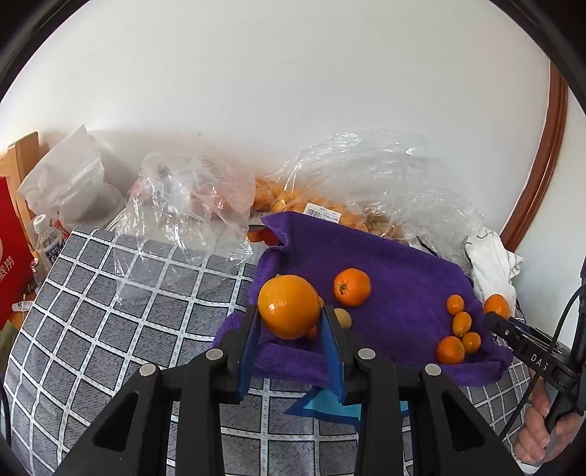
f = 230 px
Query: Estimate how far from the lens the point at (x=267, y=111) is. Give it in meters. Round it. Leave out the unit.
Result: 0.34
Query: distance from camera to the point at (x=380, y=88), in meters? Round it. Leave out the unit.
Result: 0.30
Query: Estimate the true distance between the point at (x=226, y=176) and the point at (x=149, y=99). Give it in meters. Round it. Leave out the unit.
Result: 0.27
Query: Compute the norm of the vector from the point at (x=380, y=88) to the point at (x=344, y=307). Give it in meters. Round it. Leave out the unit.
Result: 0.38
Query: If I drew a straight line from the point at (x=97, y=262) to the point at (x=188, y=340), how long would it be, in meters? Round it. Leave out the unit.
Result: 0.16
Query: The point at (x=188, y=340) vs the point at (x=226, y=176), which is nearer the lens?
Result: point at (x=188, y=340)
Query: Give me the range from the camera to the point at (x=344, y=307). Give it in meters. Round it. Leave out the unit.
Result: 0.24
